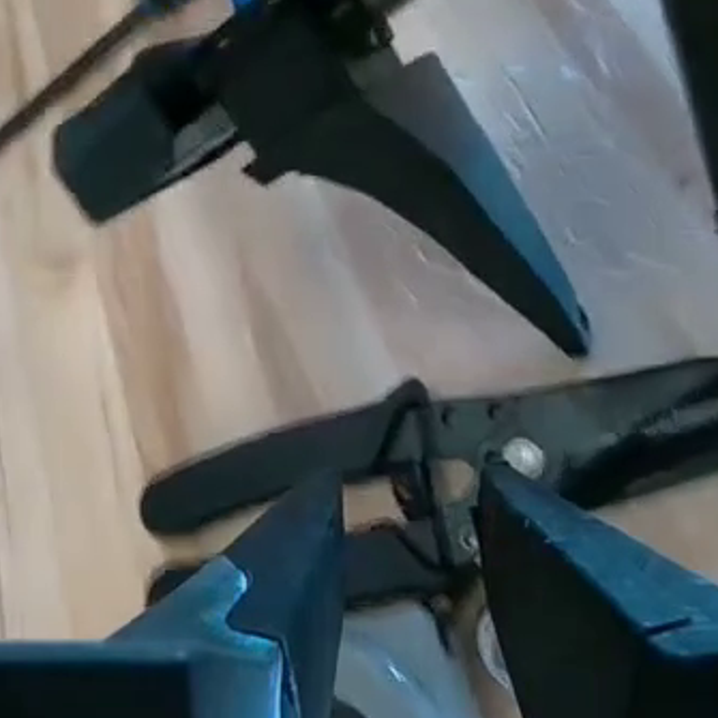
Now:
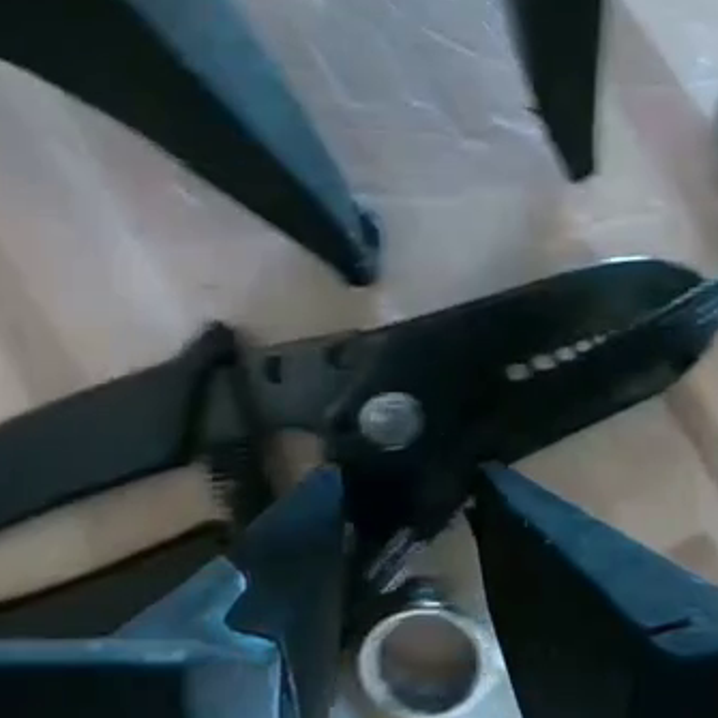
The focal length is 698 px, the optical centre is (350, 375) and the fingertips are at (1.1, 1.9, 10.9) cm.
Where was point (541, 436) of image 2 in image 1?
[634, 485]
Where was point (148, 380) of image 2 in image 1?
[363, 414]
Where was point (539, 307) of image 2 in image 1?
[645, 385]
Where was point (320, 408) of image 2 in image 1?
[477, 446]
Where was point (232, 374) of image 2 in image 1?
[420, 415]
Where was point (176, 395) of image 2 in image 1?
[381, 425]
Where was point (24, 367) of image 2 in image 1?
[280, 399]
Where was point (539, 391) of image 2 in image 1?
[636, 447]
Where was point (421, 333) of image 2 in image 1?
[552, 398]
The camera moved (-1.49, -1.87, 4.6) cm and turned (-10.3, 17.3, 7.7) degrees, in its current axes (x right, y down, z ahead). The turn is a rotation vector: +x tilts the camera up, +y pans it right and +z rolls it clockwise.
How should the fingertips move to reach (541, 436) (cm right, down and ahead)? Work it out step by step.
In image 1: (634, 485)
Lens distortion: small
Corrected for the turn = (634, 485) rotated by (10.3, -17.3, -7.7) degrees = (411, 332)
Disparity in x = 411 - 541 = -130 px
Pixels from centre = 411 - 350 = 61 px
Depth = (focal length × move right - pixels from centre × move ahead) / disparity = (698 × (-1.49) - 61 × 4.6) / (-130) = (-1040.02 - 280.6) / (-130) = -1320.62 / (-130) = 10.2 cm
Right of the camera = (x - centre x) × depth / focal length = (541 - 350) × 10.2 / 698 = 2.8 cm
Down from the camera = (y - centre y) × depth / focal length = (436 - 375) × 10.2 / 698 = 0.9 cm
Offset = (right, down, depth) - fingertips = (2.8, 0.9, 10.2) - (1.1, 1.9, 10.9) = (1.7, -1.0, -0.7) cm
Is that point where the fingertips would close? maybe
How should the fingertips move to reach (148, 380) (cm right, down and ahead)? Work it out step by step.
In image 1: (363, 414)
Lens distortion: small
Corrected for the turn = (363, 414) rotated by (10.3, -17.3, -7.7) degrees = (143, 299)
Disparity in y = 299 - 380 = -81 px
Pixels from centre = 299 - 375 = -76 px
Depth = (focal length × move down - pixels from centre × move ahead) / disparity = (698 × (-1.87) - (-76) × 4.6) / (-81) = (-1305.26 - (-349.6)) / (-81) = -955.66 / (-81) = 11.8 cm
Right of the camera = (x - centre x) × depth / focal length = (148 - 350) × 11.8 / 698 = -3.4 cm
Down from the camera = (y - centre y) × depth / focal length = (380 - 375) × 11.8 / 698 = 0.1 cm
Offset = (right, down, depth) - fingertips = (-3.4, 0.1, 11.8) - (1.1, 1.9, 10.9) = (-4.5, -1.8, 0.9) cm
Is that point where the fingertips would close? no
